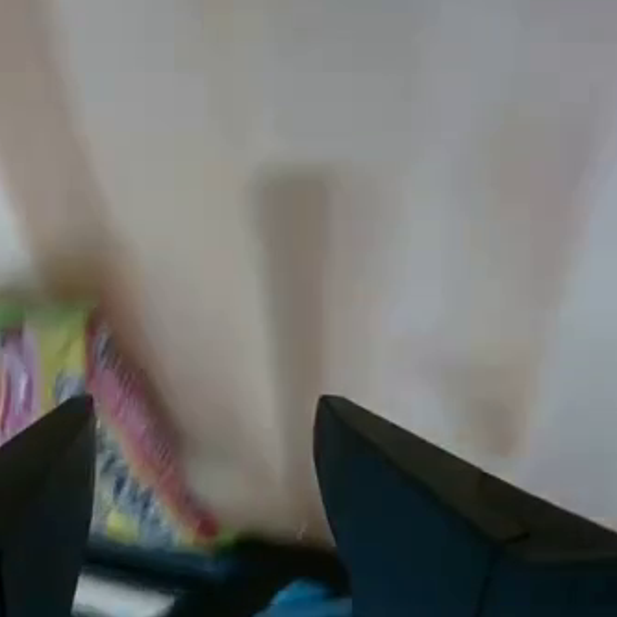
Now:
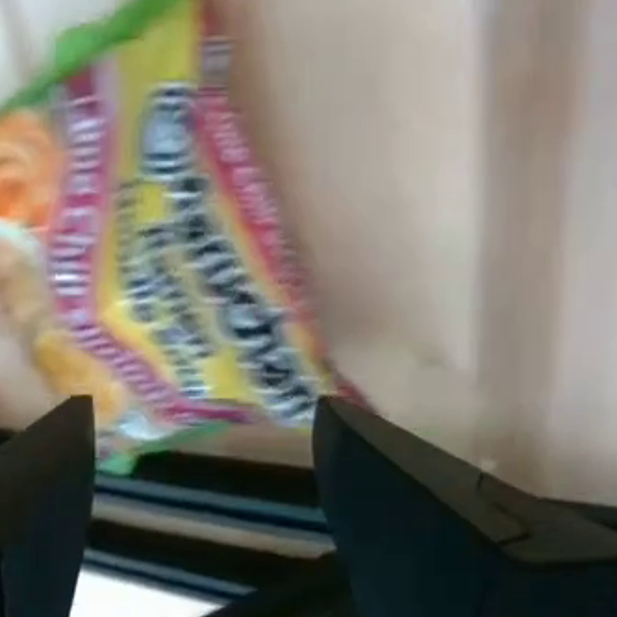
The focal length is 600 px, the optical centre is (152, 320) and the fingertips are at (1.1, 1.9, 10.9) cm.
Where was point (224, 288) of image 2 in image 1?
[115, 468]
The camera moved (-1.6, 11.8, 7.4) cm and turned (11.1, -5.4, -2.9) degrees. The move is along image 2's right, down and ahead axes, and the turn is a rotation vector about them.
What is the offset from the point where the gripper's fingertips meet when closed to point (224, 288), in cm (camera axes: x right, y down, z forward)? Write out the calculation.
Match in image 1: (115, 468)
Lens distortion: small
Corrected for the turn = (115, 468) rotated by (-11.1, 5.4, 2.9) degrees = (160, 598)
Parallax in y = 598 - 288 = 310 px
Pixels from centre = 598 - 320 = 278 px
Depth = (focal length * move down - pixels from centre * move ahead) / parallax = (600 * 11.8 - 278 * 7.4) / 310 = (7080 - 2057.2) / 310 = 5022.8 / 310 = 16.2 cm
Right of the camera = (x - centre x) * depth / focal length = (224 - 152) * 16.2 / 600 = 1.9 cm
Down from the camera = (y - centre y) * depth / focal length = (288 - 320) * 16.2 / 600 = -0.9 cm
From the fingertips = (right, down, depth) - fingertips = (1.9, -0.9, 16.2) - (1.1, 1.9, 10.9) = (0.8, -2.8, 5.3) cm
Would closing now pinch that exact spot? no
